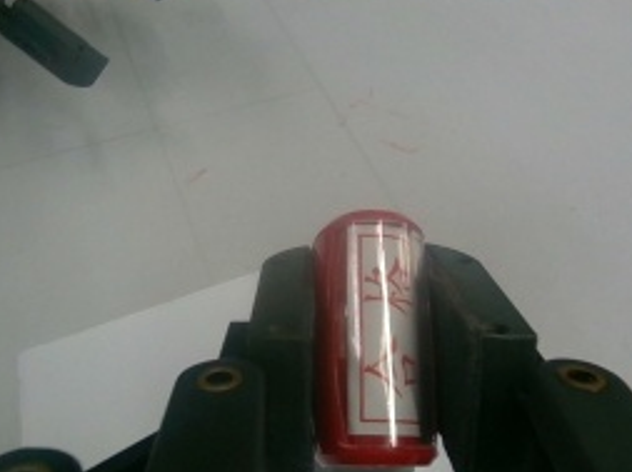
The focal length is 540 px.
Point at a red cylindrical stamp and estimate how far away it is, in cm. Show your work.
Location: (373, 333)
Edge pixels: (362, 210), (377, 467)
Span in pixels = sqrt((377 - 362)**2 + (467 - 210)**2) = 257 px
Actual span ~ 4.4 cm
Distance from the camera = focal length * actual span / span in pixels = 540 * 4.4 / 257 = 9.2 cm
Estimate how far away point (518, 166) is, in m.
0.269
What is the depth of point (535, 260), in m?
0.237
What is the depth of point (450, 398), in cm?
8.2
